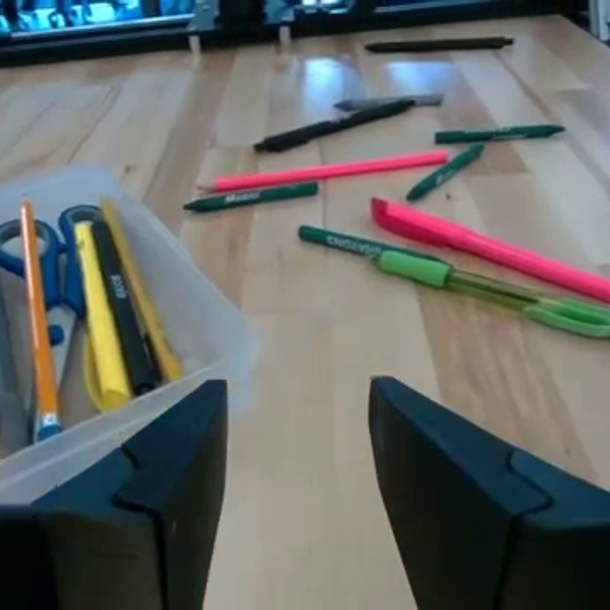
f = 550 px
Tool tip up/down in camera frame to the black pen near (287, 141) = Up
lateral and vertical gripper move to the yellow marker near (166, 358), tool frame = Left 47mm; down 45mm
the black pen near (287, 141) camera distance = 416mm
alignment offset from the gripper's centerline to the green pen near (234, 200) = Left 21mm; up 1mm
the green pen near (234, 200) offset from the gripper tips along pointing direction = 261mm
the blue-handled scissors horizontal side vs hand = Left
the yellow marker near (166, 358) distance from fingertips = 136mm
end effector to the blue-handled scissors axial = 164mm
